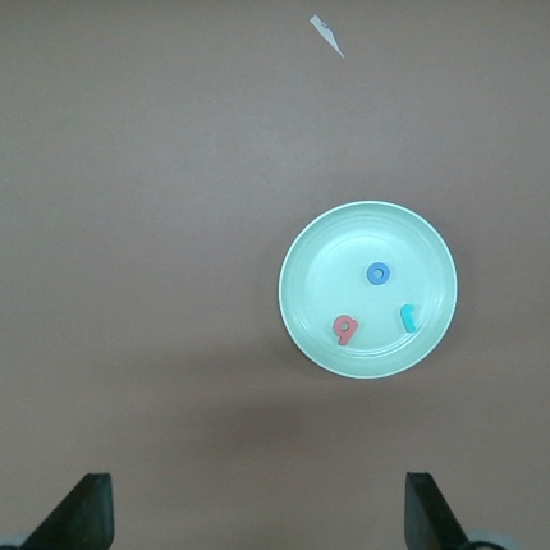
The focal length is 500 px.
(1) Robot, how far are your fingertips from the green plate at (320, 259)?
Solution: 41.3 cm
